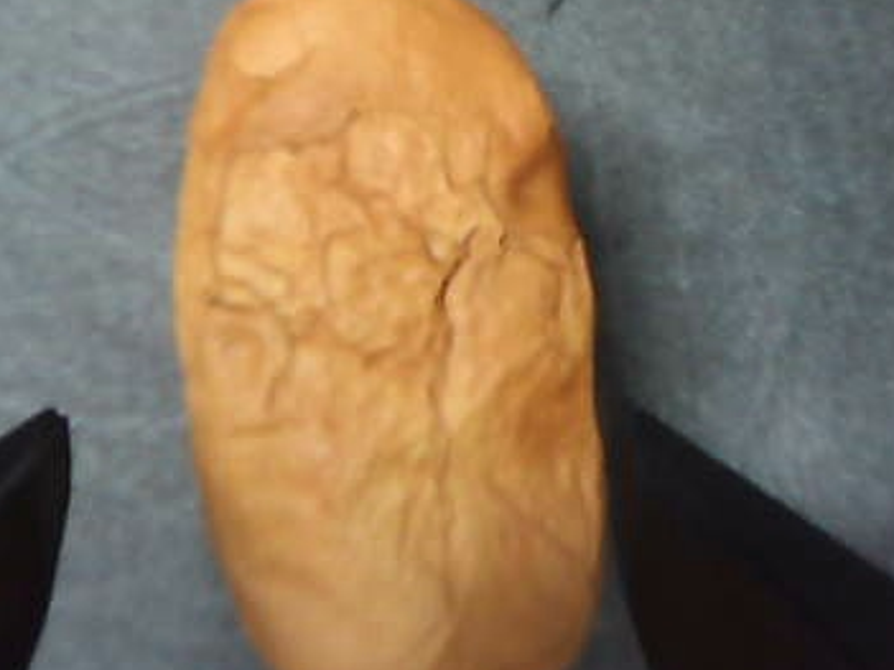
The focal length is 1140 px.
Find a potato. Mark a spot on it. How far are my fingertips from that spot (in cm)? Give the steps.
Where the fingertips would meet: pixel (345, 445), depth: about 12.3 cm
Potato: pixel (396, 355), depth: about 12.2 cm
Ahead = object depth - fingertip depth = 12.2 - 12.3 = -0.1 cm
Right of the fingertips: about 0.5 cm
Down from the fingertips: about -1.0 cm
Distance = sqrt(ahead^2 + right^2 + down^2) = sqrt((-0.1)^2 + 0.5^2 + (-1.0)^2) = 1.1 cm
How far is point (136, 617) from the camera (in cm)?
16.3
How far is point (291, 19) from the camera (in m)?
0.135
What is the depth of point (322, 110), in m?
0.130
